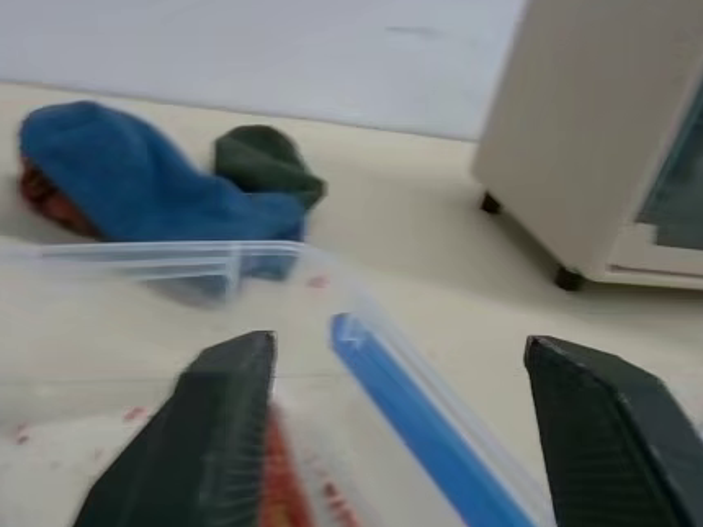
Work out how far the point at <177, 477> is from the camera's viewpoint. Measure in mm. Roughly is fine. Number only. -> 63
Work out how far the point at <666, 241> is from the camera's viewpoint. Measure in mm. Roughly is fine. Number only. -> 413
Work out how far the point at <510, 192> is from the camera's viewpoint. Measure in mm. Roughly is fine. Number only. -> 515
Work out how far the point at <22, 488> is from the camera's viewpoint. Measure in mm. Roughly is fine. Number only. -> 196
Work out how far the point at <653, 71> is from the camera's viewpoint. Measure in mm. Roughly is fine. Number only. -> 396
